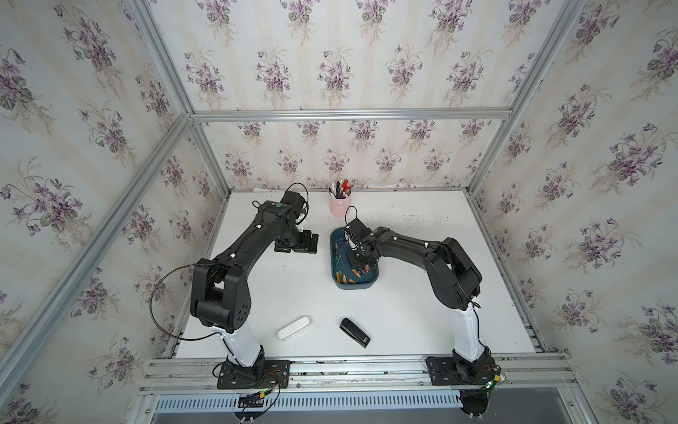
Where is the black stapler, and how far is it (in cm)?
(353, 331), 79.0 cm
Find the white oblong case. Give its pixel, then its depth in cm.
(292, 330), 79.5 cm
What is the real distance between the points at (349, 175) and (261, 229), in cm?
71.2
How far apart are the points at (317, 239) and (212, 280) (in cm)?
34.8
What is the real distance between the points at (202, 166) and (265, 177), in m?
0.262
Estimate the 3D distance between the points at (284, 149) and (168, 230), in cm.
53.2
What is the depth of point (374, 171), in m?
1.204
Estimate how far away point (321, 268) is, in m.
0.968
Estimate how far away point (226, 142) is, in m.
1.063
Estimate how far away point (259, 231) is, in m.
0.563
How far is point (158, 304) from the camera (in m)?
0.815
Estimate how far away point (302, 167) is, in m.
1.172
